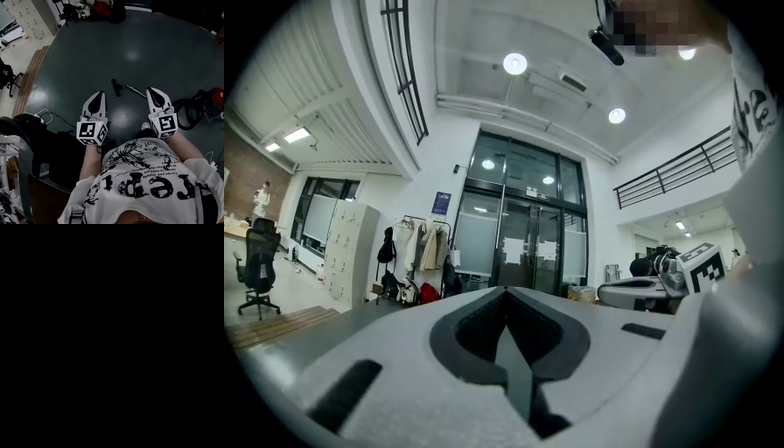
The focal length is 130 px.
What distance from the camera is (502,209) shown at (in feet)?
10.309

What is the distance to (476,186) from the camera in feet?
9.994

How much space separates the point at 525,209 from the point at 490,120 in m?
2.875

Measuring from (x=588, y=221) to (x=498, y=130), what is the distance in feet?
12.848

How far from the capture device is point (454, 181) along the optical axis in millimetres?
2669

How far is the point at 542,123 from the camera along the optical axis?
341.4 centimetres

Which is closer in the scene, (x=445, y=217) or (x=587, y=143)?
(x=445, y=217)

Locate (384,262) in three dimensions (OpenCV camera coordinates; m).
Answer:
(-2.076, 0.697, 1.785)

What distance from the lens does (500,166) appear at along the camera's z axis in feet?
11.430

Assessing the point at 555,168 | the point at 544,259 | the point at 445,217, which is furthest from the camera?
the point at 555,168

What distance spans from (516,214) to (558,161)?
2601 millimetres

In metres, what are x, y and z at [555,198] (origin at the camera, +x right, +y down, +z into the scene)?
(1.470, -0.651, 3.543)

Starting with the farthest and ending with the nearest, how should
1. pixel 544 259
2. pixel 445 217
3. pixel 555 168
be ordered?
1. pixel 555 168
2. pixel 544 259
3. pixel 445 217

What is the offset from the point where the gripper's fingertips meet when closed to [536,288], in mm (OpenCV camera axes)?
(785, 1541, 2821)

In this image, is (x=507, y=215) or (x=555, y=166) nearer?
(x=507, y=215)

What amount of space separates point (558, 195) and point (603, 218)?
5.518 ft

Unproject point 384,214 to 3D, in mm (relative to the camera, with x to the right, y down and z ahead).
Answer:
(-2415, -167, 2138)

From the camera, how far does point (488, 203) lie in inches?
123.70

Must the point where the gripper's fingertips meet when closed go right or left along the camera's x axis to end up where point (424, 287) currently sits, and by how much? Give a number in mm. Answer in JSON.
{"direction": "left", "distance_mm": 1252}

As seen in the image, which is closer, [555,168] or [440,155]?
[440,155]

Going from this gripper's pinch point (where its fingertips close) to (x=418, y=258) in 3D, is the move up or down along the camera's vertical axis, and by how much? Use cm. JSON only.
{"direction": "down", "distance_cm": 51.9}

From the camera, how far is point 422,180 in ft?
8.172

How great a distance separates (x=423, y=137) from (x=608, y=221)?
230.76 inches

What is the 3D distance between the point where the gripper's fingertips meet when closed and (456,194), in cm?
276.8

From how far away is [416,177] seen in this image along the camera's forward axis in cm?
247.6

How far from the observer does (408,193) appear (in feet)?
7.757

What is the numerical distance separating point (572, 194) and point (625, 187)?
206.0cm
